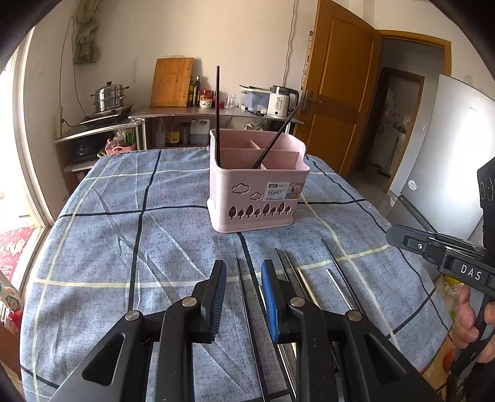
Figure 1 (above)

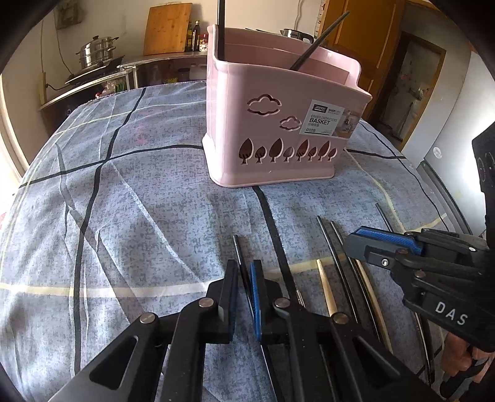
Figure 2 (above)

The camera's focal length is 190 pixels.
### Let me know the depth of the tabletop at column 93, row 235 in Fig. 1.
about 24.1cm

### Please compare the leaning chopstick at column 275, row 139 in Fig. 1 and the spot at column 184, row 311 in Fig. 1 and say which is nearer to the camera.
the spot at column 184, row 311 in Fig. 1

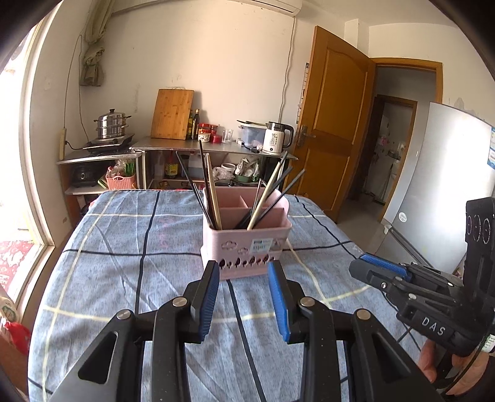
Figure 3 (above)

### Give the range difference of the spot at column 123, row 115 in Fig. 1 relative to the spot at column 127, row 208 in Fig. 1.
about 64.3cm

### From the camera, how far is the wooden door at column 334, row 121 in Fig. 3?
about 136.6cm

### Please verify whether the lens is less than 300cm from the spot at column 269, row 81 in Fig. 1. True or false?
true

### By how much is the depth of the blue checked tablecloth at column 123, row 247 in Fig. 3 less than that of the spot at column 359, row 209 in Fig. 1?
7.0cm

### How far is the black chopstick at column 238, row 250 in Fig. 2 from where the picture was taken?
about 13.3cm

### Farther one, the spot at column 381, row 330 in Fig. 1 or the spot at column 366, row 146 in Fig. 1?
the spot at column 366, row 146 in Fig. 1

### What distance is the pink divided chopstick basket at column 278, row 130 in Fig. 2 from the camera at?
about 14.0cm

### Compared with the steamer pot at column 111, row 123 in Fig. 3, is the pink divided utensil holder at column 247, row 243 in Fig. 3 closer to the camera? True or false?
true

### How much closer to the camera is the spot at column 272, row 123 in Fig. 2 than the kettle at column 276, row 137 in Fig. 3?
111.7cm

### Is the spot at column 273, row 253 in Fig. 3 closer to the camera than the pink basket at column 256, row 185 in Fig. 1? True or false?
false

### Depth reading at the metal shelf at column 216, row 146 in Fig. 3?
about 131.0cm

